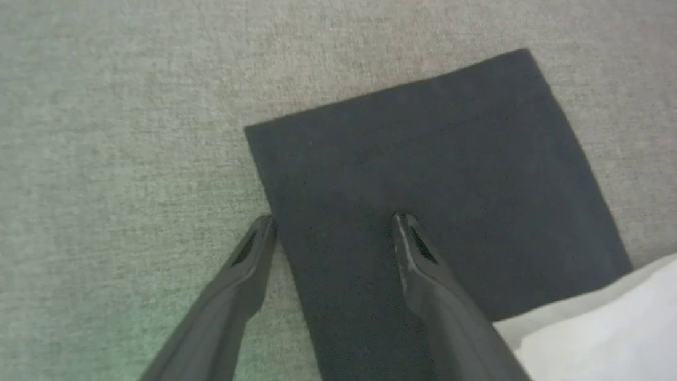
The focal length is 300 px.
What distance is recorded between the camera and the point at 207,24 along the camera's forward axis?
12.2 cm

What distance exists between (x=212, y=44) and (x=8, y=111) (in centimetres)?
8.5

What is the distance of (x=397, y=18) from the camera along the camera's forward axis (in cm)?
13.1

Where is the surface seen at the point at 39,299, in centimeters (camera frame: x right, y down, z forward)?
(-10.3, 3.8, 10.3)

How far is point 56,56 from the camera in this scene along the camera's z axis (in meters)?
0.120

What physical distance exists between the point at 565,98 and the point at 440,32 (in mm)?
65

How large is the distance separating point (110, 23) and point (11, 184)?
0.243 ft

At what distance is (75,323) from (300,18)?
0.141 meters

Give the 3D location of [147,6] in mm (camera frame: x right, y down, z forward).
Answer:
(-80, -77, 123)

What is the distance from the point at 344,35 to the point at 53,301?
14.7cm

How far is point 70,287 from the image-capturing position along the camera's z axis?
10.1cm

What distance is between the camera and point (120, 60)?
12.0 centimetres

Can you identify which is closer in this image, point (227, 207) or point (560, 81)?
point (227, 207)

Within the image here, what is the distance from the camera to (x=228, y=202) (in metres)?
0.105

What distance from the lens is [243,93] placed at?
0.118 meters

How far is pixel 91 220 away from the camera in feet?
0.340

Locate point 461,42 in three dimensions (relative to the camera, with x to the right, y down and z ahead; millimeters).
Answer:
(55, -67, 131)

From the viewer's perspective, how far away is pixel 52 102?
4.60 inches

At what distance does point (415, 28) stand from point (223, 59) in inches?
3.29
